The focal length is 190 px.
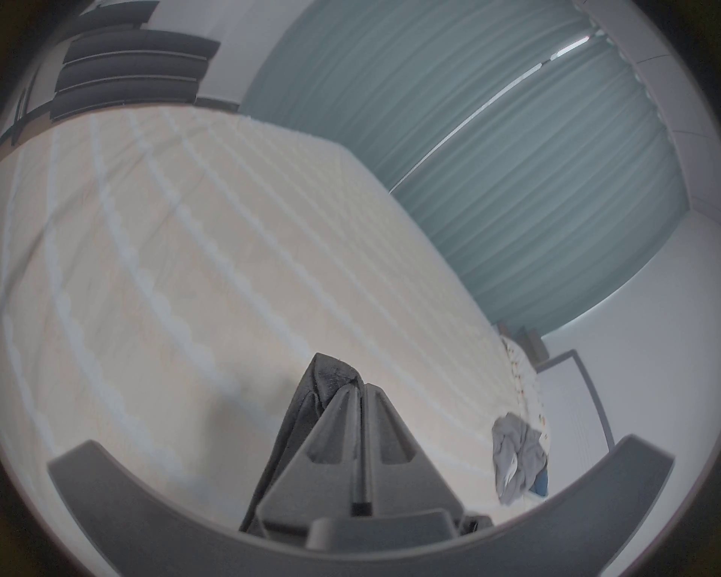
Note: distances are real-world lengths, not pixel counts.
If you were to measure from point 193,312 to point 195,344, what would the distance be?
0.094 feet

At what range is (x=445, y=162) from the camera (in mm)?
1012

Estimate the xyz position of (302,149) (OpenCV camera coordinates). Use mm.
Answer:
(-172, -423, 504)

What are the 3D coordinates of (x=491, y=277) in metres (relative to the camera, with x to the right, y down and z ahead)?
(0.948, -0.075, 1.233)

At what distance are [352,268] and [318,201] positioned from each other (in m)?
0.172

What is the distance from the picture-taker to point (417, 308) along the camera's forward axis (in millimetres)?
431

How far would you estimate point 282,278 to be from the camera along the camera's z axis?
223 millimetres

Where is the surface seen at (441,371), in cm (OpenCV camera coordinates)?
(16.7, 16.9, 36.0)

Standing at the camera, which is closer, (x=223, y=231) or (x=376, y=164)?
(x=223, y=231)

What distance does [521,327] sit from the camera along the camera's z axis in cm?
131.5

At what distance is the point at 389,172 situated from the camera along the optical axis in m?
1.159

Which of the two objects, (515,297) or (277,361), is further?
(515,297)

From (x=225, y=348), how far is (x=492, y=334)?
1.182 m

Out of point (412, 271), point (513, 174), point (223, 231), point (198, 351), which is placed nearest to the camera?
point (198, 351)

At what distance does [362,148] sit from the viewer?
1137 millimetres

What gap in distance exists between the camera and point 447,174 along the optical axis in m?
1.044

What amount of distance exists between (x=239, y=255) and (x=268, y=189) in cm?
16.3

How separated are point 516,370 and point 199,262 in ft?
4.415

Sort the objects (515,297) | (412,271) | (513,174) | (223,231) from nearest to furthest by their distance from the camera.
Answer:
1. (223,231)
2. (412,271)
3. (513,174)
4. (515,297)

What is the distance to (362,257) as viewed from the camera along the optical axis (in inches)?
15.05

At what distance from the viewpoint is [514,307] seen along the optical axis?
1263 mm

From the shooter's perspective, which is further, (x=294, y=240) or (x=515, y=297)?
(x=515, y=297)

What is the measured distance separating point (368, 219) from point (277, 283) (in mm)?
373
